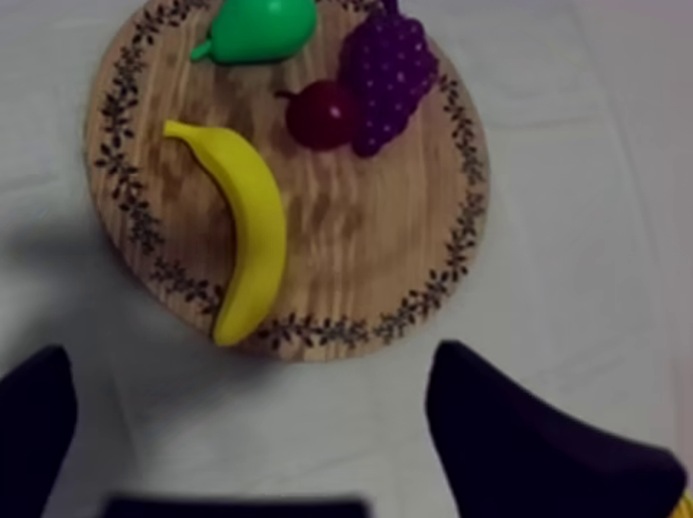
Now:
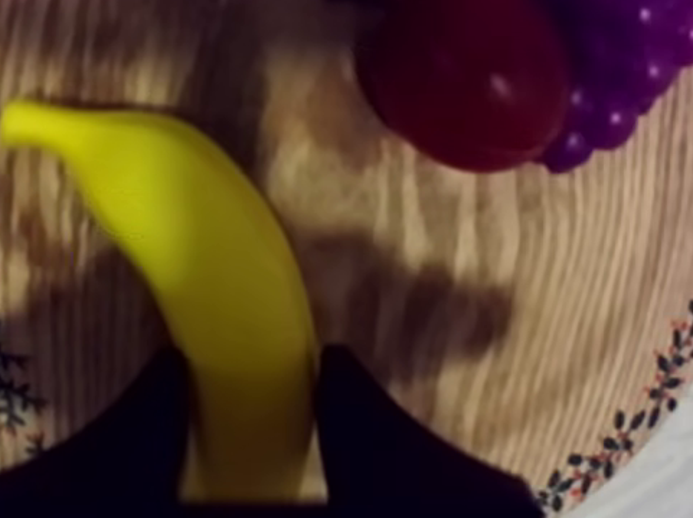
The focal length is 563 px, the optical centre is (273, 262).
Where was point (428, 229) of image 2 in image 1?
[318, 181]
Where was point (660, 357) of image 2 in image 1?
[447, 244]
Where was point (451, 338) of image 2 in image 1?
[334, 228]
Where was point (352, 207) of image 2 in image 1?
[288, 172]
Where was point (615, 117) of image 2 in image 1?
[386, 127]
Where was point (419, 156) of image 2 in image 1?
[312, 152]
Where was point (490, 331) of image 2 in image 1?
[352, 225]
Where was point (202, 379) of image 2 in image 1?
[242, 205]
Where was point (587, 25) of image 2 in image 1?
[368, 94]
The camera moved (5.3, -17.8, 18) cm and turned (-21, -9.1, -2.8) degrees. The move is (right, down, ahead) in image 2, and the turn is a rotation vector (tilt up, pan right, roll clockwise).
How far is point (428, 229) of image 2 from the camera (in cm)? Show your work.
Same point in image 1: (318, 181)
Lens distortion: small
Corrected for the turn = (318, 181) rotated by (21, 9.1, 2.8) degrees = (434, -54)
Parallax in y = -54 − 229 = -283 px
Pixels from centre = -54 − 262 = -316 px
Depth = (focal length × move down − pixels from centre × move ahead) / parallax = (563 × (-17.8) − (-316) × 18) / (-283) = (-10021.4 − (-5688)) / (-283) = -4333.4 / (-283) = 15.3 cm
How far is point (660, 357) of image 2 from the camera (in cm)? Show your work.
Same point in image 1: (447, 244)
Lens distortion: too large to triangulate
Estimated depth ≈ 16.5 cm
